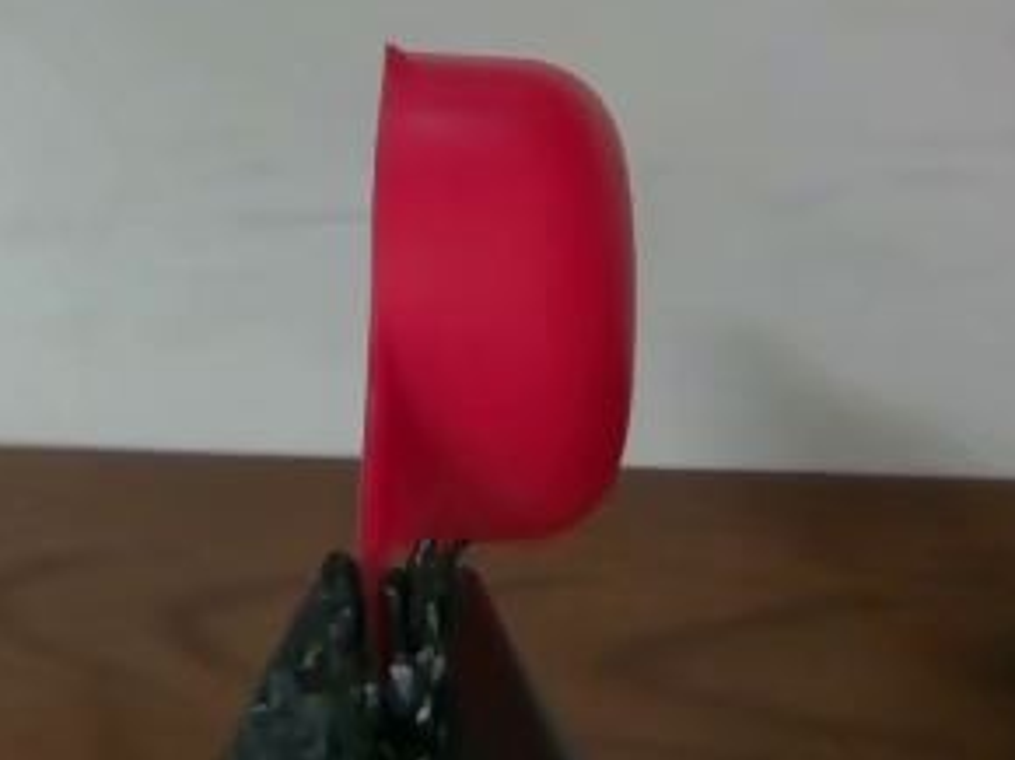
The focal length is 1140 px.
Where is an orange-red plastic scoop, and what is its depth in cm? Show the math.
Pixel: (498, 208)
Edges: (492, 542), (512, 59)
Size in the image = √((512 − 492)² + (542 − 59)²) = 483 px
True size ≈ 4.4 cm
Distance from the camera = focal length × true size ÷ size in the image = 1140 × 4.4 ÷ 483 = 10.4 cm
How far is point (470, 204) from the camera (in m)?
0.096
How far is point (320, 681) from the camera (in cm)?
8.0
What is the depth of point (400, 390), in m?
0.095
